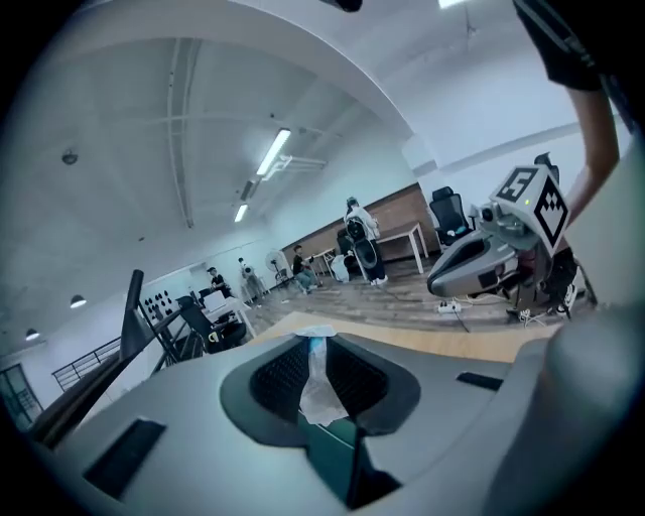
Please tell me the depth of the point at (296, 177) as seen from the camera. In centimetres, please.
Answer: 414.5
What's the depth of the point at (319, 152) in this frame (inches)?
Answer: 132.3
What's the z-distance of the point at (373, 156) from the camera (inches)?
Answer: 104.8
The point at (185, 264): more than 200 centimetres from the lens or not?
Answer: Yes.
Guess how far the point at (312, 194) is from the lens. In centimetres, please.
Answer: 402.4
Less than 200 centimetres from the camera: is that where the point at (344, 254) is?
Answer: No.
